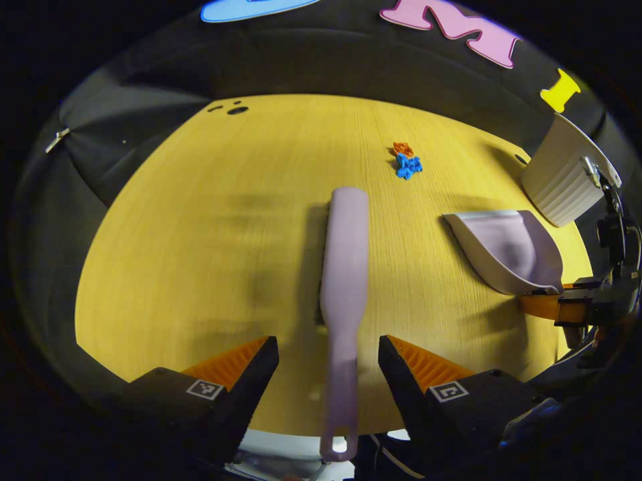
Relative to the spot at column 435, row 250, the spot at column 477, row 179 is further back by 8.6 centimeters.
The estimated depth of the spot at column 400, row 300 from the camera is 19.4 centimeters.
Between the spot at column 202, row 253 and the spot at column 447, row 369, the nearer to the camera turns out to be the spot at column 447, row 369.
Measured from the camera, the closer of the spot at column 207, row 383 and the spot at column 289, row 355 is the spot at column 207, row 383.
